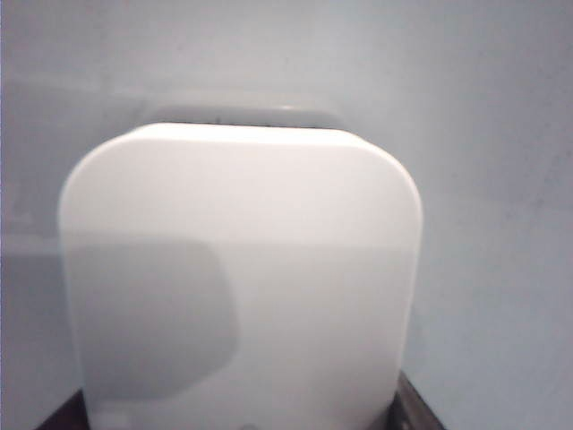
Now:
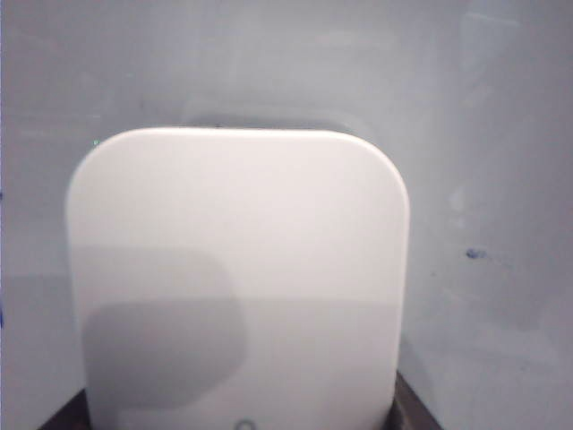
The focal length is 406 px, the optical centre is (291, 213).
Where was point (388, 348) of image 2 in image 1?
moved
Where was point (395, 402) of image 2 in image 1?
on the gripper
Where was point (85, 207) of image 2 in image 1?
moved
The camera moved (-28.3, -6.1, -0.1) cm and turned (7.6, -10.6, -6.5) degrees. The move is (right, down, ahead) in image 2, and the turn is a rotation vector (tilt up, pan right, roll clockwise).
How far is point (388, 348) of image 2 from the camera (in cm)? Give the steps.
Match in image 1: it moved, so can't triangulate
Depth ≈ 8.1 cm
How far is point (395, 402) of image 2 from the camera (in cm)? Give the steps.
Match in image 1: it moves with the camera, so can't triangulate
Depth ≈ 8.1 cm
